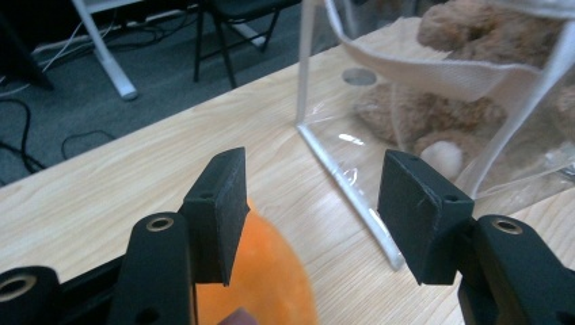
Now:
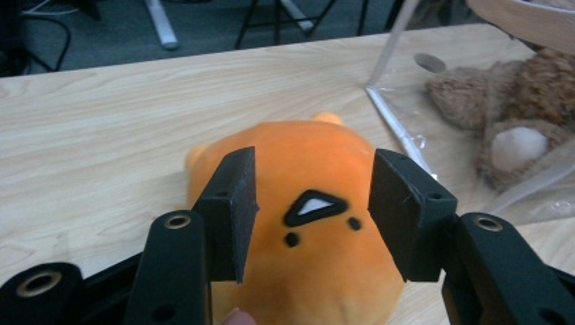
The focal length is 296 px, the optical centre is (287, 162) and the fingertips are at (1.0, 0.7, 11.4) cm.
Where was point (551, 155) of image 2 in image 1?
[466, 170]
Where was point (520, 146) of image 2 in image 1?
[441, 164]
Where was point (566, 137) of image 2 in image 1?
[477, 149]
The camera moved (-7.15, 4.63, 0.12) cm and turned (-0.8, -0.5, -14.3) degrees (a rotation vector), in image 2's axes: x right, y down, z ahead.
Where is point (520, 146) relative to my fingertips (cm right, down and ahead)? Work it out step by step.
Same point in image 1: (441, 164)
Lens distortion: small
Without the rotation = (441, 164) rotated by (0.8, 0.5, 14.3) degrees = (439, 198)
Disparity in x = 439 - 520 = -81 px
Pixels from centre = 439 - 287 = 152 px
Depth = (focal length · move right - pixels from centre · move ahead) / disparity = (296 · (-7.15) - 152 · 0.12) / (-81) = (-2116.4 - 18.24) / (-81) = -2134.64 / (-81) = 26.4 cm
Right of the camera ≈ 21.0 cm
Down from the camera ≈ -1.5 cm
Offset = (right, down, depth) - fingertips = (21.0, -1.5, 26.4) - (1.0, 0.7, 11.4) = (20.0, -2.2, 15.0) cm
Between the fingers? no
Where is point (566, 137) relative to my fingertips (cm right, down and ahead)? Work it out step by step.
Same point in image 1: (477, 149)
Lens distortion: small
Without the rotation = (477, 149) rotated by (0.8, 0.5, 14.3) degrees = (478, 193)
Disparity in x = 478 - 566 = -88 px
Pixels from centre = 478 - 287 = 191 px
Depth = (focal length · move right - pixels from centre · move ahead) / disparity = (296 · (-7.15) - 191 · 0.12) / (-88) = (-2116.4 - 22.92) / (-88) = -2139.32 / (-88) = 24.3 cm
Right of the camera ≈ 23.2 cm
Down from the camera ≈ -2.1 cm
Offset = (right, down, depth) - fingertips = (23.2, -2.1, 24.3) - (1.0, 0.7, 11.4) = (22.2, -2.8, 12.9) cm
Between the fingers? no
